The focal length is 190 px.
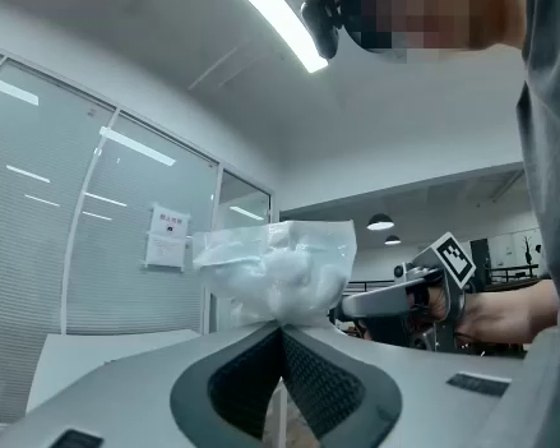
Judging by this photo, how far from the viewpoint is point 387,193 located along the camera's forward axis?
2.085 meters

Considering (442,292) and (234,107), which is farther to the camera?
(234,107)

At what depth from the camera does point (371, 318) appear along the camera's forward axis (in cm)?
19.4

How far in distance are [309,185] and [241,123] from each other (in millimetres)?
1237

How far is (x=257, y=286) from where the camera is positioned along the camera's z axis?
0.106 m

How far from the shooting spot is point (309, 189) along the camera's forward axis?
254.7 centimetres

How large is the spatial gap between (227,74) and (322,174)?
1.734 metres

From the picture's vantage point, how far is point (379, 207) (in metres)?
3.844

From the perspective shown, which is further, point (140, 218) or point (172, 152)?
point (172, 152)

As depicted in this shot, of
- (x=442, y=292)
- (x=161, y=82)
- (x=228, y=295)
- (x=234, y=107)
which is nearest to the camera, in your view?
(x=228, y=295)

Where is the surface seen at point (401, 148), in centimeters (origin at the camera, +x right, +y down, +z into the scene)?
(143.1, -89.0, 195.4)

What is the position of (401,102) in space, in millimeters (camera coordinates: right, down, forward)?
(1584, -1589, 2005)

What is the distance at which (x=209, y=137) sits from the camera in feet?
6.172

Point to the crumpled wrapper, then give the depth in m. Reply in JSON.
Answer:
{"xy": [278, 268], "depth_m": 0.106}

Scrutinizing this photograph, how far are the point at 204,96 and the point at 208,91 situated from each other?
4.79 inches

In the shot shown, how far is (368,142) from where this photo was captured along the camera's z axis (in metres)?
2.203

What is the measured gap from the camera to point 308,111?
2.591 m

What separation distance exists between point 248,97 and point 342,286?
2.990 meters
